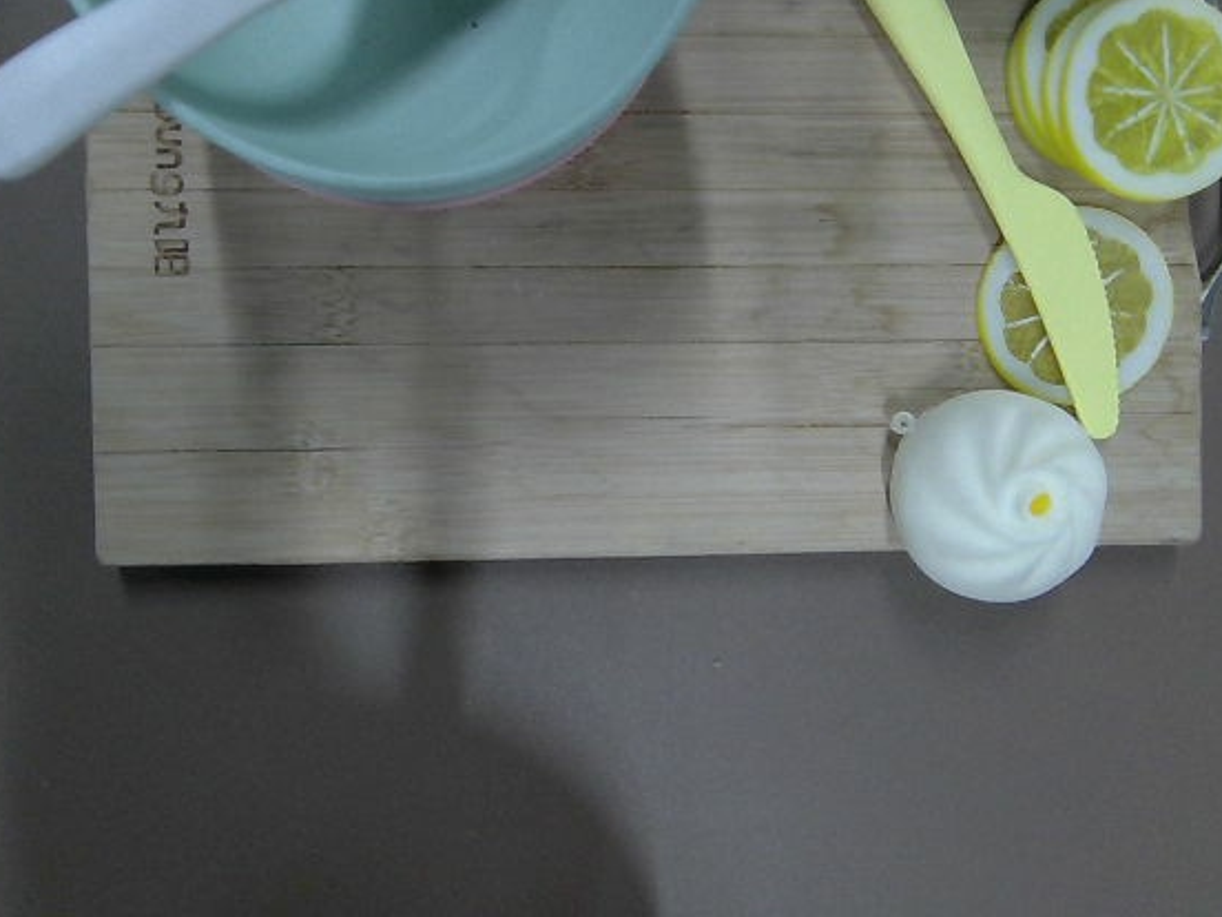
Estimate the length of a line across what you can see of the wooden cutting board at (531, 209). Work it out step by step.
True size ≈ 26.1 cm
Edge pixels: (88, 220), (978, 198)
Apparent size = √((978 − 88)² + (220 − 198)²) = 890 px
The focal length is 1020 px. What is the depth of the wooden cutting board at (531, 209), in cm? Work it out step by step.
Depth = focal length × true size ÷ apparent size = 1020 × 26.1 ÷ 890 = 29.9 cm
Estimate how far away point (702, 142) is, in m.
0.301
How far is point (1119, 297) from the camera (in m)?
0.303
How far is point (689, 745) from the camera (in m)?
0.320
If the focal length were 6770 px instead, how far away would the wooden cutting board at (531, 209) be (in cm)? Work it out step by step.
Depth = focal length × true size ÷ apparent size = 6770 × 26.1 ÷ 890 = 198.5 cm
